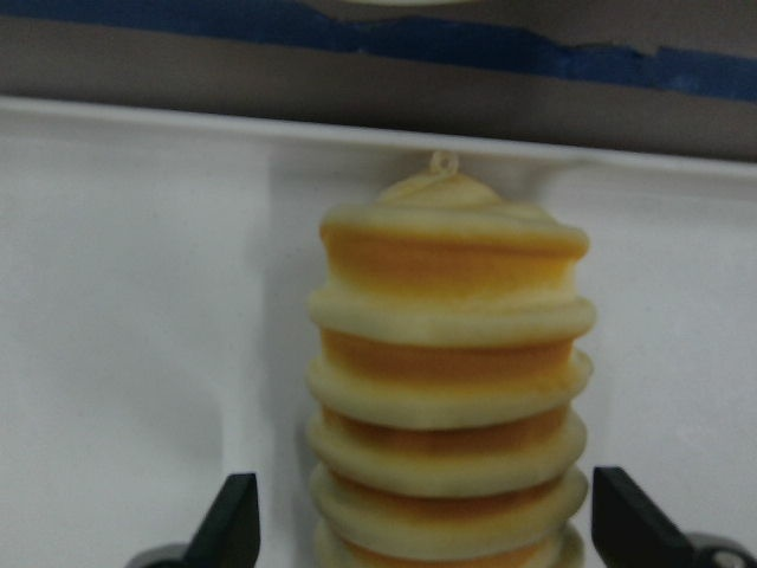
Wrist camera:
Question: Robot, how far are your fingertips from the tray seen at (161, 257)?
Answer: About 9.6 centimetres.

